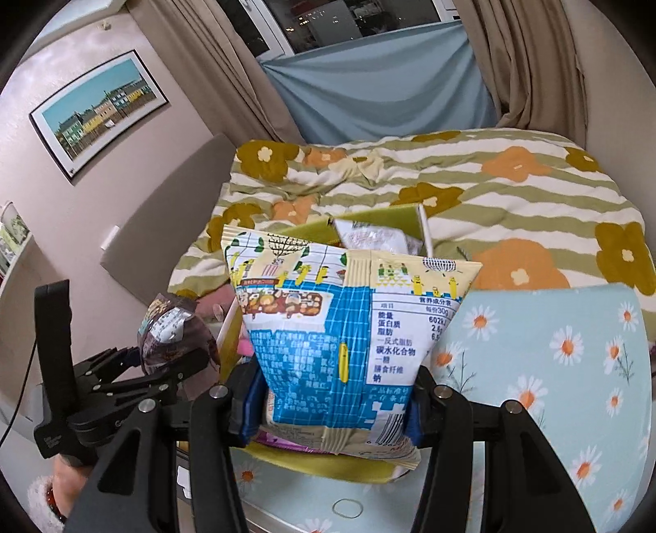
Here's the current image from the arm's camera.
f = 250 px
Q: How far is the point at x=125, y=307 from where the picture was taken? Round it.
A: 0.89 m
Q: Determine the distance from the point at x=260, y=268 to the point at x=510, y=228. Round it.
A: 0.71 m
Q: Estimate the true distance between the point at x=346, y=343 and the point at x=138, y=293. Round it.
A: 1.21 m
